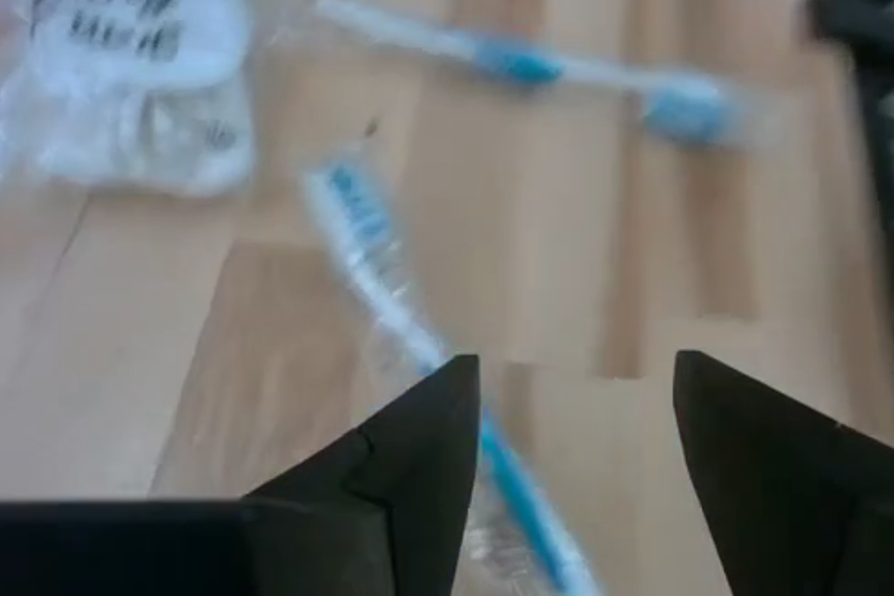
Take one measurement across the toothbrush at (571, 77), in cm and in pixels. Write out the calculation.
Physical size ≈ 16.6 cm
Edges: (320, 15), (739, 120)
Size in the image = √((739 − 320)² + (120 − 15)²) = 432 px
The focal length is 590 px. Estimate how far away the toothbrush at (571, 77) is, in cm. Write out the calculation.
Distance = focal length × physical size ÷ size in the image = 590 × 16.6 ÷ 432 = 22.7 cm
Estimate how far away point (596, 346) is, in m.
0.188
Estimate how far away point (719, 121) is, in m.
0.232
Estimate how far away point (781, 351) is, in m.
0.201
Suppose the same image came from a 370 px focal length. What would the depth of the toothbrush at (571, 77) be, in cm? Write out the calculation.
Distance = focal length × physical size ÷ size in the image = 370 × 16.6 ÷ 432 = 14.2 cm
